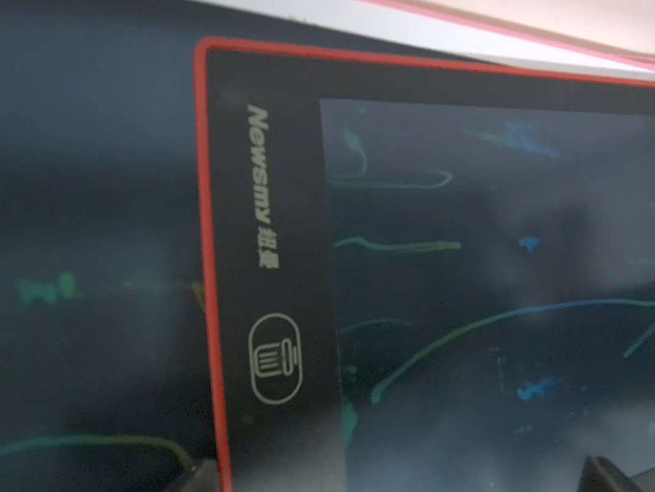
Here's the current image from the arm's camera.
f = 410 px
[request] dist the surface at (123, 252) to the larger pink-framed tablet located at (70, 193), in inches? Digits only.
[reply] 0.6
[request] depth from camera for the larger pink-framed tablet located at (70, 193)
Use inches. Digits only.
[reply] 3.9
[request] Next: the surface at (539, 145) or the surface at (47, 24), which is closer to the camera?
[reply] surface at (47, 24)
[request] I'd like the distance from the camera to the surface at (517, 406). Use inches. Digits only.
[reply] 4.5
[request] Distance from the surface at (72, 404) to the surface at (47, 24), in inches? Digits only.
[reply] 3.0
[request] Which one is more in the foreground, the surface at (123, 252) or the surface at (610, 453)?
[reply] surface at (123, 252)
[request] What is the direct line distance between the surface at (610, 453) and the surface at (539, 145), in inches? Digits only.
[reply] 3.8
